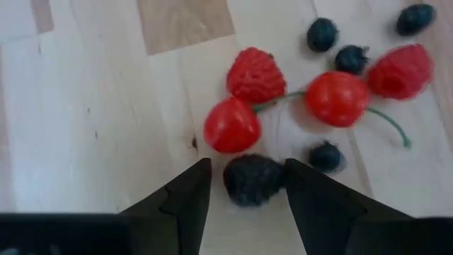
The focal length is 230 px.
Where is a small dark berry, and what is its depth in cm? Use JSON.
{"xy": [323, 32], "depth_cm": 10.3}
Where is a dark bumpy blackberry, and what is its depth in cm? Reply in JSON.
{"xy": [253, 173], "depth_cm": 9.4}
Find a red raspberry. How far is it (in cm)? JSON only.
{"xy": [255, 81], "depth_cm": 9.4}
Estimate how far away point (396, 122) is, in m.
0.110
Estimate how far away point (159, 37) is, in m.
0.115
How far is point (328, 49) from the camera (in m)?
0.107
